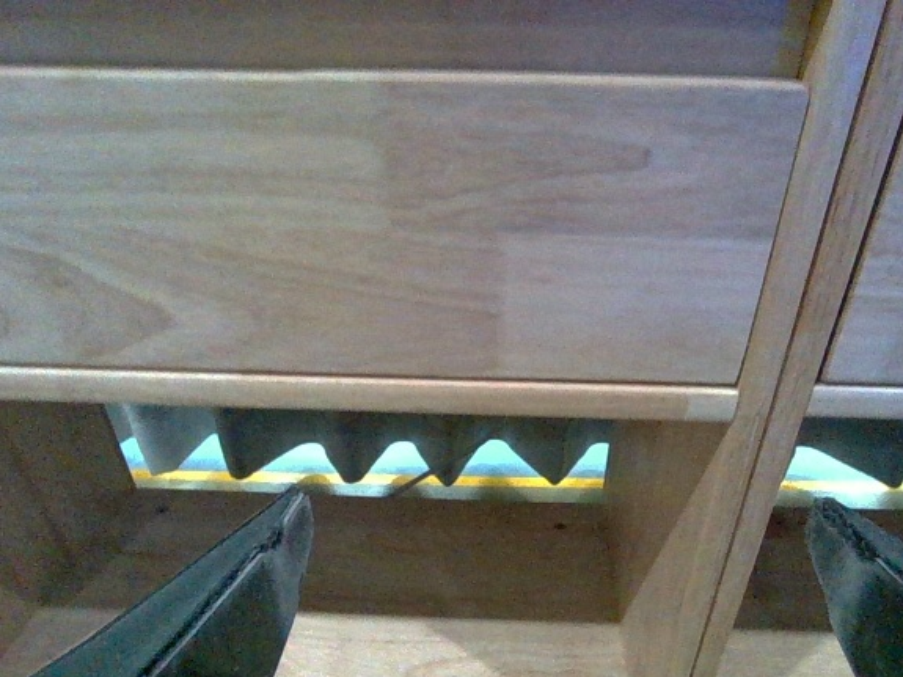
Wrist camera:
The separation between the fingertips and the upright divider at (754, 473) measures 10.8 in.
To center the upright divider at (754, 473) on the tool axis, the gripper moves 5.1 in right and 5.6 in down.
